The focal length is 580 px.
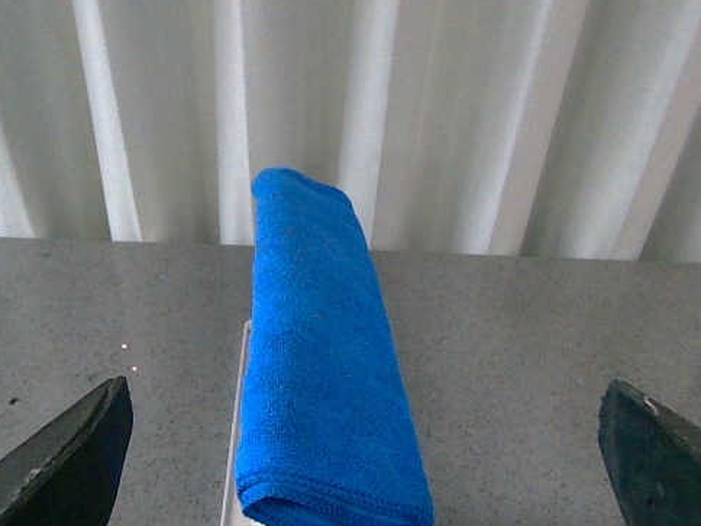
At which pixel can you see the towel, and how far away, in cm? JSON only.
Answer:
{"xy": [320, 374], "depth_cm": 33.4}

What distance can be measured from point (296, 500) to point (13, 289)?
489 mm

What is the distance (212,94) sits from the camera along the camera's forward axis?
64.3 centimetres

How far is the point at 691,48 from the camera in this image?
24.08 inches

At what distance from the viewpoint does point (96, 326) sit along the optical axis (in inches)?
21.93

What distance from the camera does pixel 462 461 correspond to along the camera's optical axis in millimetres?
448

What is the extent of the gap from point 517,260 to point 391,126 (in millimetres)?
253

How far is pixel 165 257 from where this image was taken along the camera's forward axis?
701mm

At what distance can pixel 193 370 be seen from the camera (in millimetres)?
511

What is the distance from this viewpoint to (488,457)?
0.455 meters

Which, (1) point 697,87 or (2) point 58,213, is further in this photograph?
(2) point 58,213

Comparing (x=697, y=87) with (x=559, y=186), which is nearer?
(x=697, y=87)

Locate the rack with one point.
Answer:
(233, 509)

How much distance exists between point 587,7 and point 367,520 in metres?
0.569

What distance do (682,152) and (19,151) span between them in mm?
787

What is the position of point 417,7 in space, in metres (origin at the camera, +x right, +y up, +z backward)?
(0.067, 0.258, -0.597)

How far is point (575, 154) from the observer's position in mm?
722

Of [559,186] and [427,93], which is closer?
[427,93]

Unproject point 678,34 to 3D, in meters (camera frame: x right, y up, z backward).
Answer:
(0.332, 0.232, -0.616)
